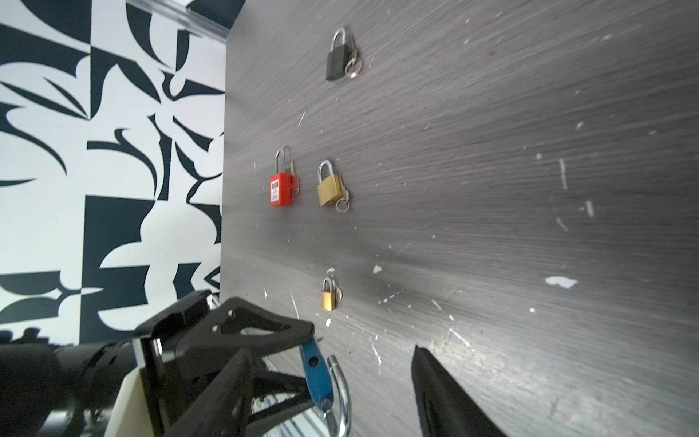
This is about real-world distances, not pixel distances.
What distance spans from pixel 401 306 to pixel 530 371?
0.310 ft

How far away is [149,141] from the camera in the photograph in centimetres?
65.7

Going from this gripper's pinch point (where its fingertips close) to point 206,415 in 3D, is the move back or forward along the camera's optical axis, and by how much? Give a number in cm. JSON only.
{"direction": "back", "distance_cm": 3.2}

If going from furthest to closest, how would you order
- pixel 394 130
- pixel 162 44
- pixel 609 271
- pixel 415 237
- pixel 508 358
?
pixel 162 44 → pixel 394 130 → pixel 415 237 → pixel 508 358 → pixel 609 271

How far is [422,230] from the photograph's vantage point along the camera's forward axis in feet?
0.682

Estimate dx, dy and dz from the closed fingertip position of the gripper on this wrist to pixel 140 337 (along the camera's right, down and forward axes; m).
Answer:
(-0.113, 0.014, 0.051)

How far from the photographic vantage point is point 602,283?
12.7cm

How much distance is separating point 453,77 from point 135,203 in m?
0.765

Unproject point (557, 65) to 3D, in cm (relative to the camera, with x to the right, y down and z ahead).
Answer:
(13.0, -8.4, 14.3)

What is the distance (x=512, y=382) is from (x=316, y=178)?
0.270 metres

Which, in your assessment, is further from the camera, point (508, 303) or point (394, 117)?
point (394, 117)

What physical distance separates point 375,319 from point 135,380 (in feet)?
0.616

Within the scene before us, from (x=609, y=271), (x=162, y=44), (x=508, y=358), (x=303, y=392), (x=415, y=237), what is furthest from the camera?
(x=162, y=44)

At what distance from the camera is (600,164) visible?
128mm

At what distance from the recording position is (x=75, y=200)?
575 mm

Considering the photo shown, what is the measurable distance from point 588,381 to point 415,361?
114 millimetres

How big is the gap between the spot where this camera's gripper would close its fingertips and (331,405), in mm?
82

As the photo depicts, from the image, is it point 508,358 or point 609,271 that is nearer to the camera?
point 609,271

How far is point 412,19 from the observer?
0.221m

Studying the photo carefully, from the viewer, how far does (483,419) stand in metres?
0.060

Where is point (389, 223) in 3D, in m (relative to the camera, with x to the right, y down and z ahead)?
(0.053, 0.002, 0.236)

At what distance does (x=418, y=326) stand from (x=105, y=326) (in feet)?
2.547

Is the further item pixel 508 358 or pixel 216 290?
pixel 216 290

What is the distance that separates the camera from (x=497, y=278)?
163mm

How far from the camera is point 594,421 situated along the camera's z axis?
0.418 feet

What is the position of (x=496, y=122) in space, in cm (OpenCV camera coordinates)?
(11.1, -6.2, 16.6)

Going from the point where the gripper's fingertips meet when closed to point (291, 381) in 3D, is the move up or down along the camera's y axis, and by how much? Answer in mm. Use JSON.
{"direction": "down", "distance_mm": 66}
